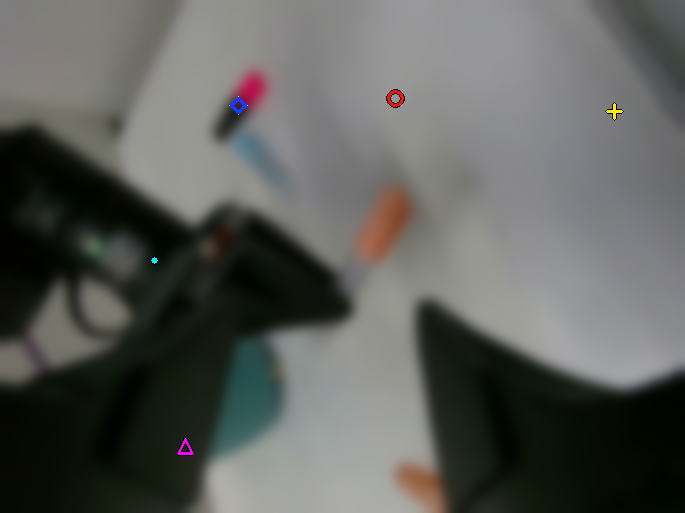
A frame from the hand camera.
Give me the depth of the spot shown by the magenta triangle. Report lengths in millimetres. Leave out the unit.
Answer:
103
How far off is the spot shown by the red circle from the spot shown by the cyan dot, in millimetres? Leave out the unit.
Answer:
248
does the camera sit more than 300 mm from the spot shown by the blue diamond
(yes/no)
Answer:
yes
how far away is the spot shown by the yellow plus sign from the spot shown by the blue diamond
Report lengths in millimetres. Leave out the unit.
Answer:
391
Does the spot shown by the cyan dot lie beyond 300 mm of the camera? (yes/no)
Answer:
no
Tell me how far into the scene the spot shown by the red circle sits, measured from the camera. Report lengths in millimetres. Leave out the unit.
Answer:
366
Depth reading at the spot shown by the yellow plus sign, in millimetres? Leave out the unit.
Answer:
258
